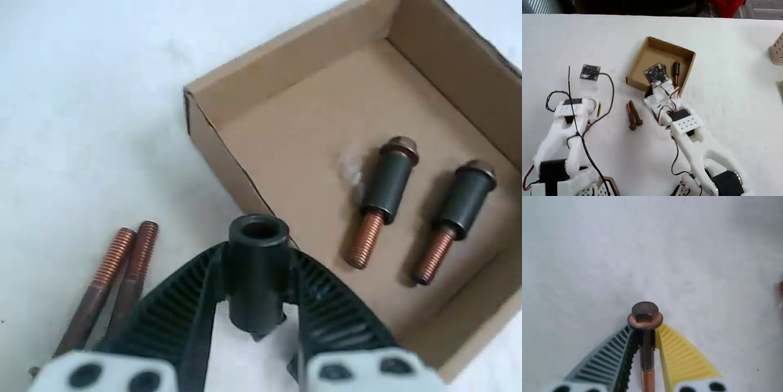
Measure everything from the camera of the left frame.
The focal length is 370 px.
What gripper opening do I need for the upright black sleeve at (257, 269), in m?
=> 0.022 metres
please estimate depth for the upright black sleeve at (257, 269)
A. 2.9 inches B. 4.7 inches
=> B. 4.7 inches
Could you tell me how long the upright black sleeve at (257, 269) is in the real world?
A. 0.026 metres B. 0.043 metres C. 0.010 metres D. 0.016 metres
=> B. 0.043 metres
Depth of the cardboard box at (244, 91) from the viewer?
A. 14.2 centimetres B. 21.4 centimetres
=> B. 21.4 centimetres
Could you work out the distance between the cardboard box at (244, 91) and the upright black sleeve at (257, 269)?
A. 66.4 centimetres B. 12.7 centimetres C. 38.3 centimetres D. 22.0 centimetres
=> B. 12.7 centimetres
